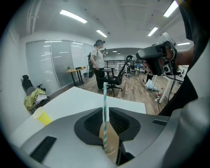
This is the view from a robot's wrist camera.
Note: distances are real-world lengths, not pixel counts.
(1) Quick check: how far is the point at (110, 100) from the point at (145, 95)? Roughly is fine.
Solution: 165 cm.
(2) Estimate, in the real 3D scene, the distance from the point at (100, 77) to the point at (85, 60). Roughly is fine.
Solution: 231 cm.
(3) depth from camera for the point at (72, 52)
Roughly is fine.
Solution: 204 cm.
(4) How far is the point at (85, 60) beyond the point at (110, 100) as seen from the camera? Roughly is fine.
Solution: 265 cm.
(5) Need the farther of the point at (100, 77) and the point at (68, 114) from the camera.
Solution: The point at (100, 77).
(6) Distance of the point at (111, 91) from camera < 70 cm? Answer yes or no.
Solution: No.
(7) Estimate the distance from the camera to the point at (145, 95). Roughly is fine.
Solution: 130 cm.
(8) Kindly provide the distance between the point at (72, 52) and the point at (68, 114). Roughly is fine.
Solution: 297 cm.
